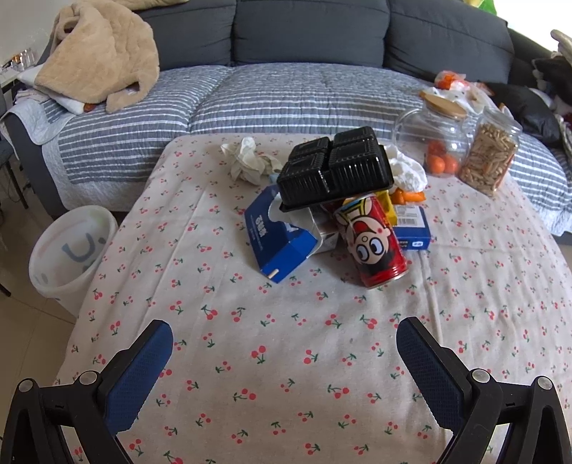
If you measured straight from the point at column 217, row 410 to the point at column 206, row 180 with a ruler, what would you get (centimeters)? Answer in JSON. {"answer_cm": 31.2}
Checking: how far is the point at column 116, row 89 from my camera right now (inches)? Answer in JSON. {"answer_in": 21.7}
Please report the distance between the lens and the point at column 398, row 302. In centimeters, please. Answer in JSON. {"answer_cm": 23.7}
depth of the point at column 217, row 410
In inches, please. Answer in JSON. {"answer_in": 6.6}
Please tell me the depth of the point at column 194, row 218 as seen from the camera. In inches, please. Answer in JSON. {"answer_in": 12.3}
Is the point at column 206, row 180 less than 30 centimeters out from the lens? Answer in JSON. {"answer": false}
